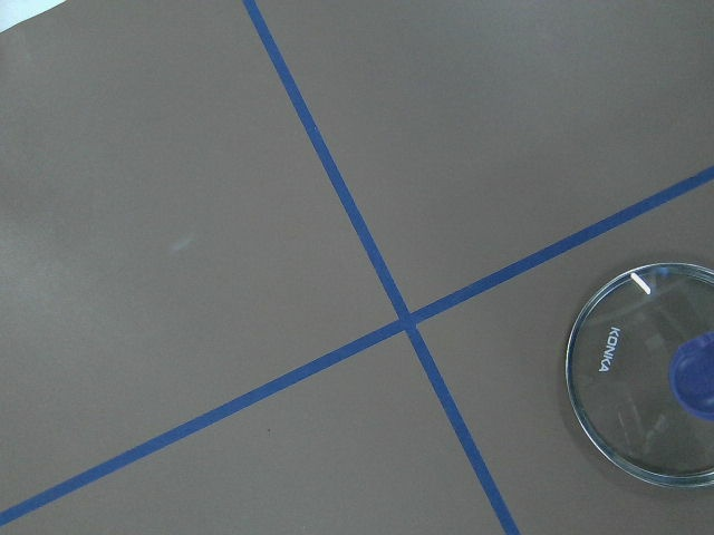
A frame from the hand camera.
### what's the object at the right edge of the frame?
It's a round, see-through pot lid with a knob.

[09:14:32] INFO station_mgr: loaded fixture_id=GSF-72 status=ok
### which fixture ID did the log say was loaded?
The loaded fixture ID is GSF-72.

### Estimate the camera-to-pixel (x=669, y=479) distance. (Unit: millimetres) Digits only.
395

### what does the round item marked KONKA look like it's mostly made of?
Clear glass

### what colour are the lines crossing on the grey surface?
Blue

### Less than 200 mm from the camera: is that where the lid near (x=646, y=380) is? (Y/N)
N

